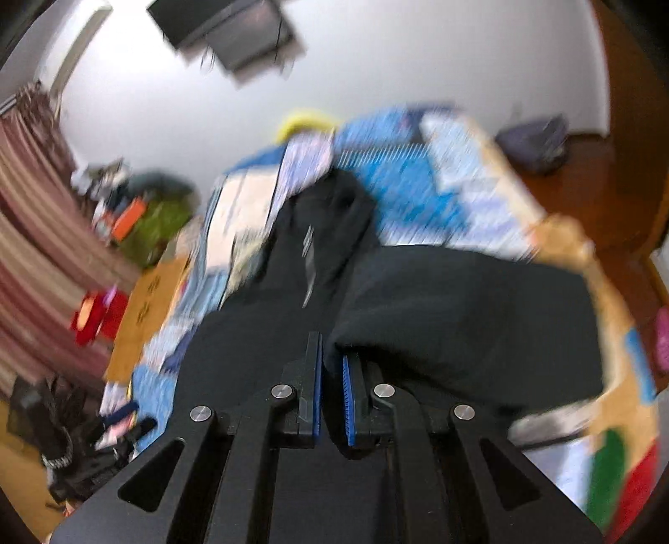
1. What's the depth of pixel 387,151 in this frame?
54.2 cm
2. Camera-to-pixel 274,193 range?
63.0 cm
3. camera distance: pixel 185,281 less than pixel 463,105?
yes
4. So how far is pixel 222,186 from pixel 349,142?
37.4 cm
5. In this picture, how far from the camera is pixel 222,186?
66.7 cm
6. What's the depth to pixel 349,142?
58.1 cm
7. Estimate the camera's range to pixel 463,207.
39.3 cm
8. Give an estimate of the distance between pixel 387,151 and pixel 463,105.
101.2 cm
